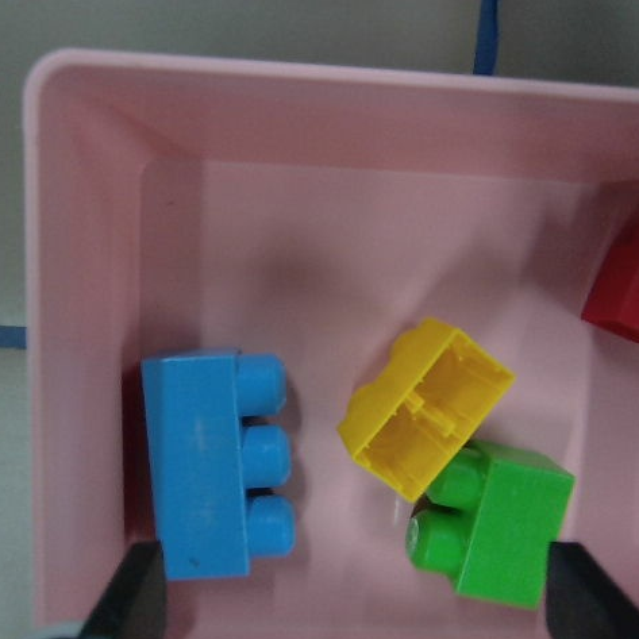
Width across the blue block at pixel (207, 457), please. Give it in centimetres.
Around 5.9 cm across.
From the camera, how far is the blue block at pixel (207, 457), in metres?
0.266 m, roughly.
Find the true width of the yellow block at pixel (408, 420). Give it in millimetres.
Somewhere near 69 mm.
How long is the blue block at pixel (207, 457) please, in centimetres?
I make the blue block at pixel (207, 457) about 9.7 cm.
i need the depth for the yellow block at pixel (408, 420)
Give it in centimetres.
Depth: 27.3 cm.
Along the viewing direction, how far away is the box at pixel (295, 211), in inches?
Somewhere near 11.6 in.
